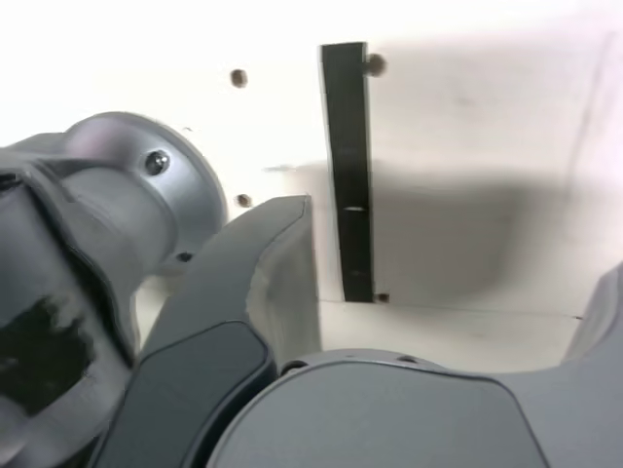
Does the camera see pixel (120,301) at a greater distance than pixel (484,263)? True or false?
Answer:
False
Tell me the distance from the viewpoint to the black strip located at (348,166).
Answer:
Approx. 19.3 cm
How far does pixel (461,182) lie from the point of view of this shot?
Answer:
Approx. 18.6 cm
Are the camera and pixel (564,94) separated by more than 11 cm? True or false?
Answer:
True
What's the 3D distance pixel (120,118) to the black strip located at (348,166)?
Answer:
Approx. 12.0 cm
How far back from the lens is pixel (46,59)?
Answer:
Approx. 19.3 cm
